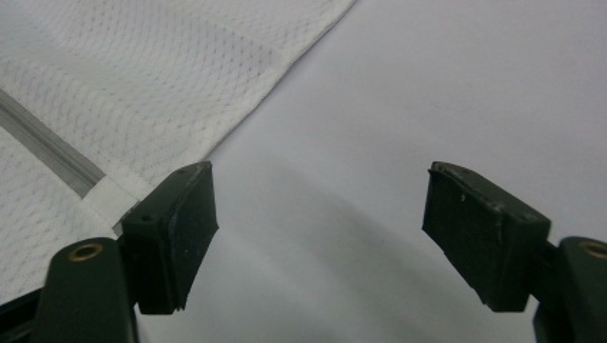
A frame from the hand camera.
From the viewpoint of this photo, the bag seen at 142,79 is seven inches away.
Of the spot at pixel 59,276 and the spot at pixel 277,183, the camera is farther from the spot at pixel 277,183.
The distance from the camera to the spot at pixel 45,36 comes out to eight inches.
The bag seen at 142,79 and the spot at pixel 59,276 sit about six inches from each other.
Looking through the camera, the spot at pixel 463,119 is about six inches away.
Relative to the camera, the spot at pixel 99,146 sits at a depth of six inches.
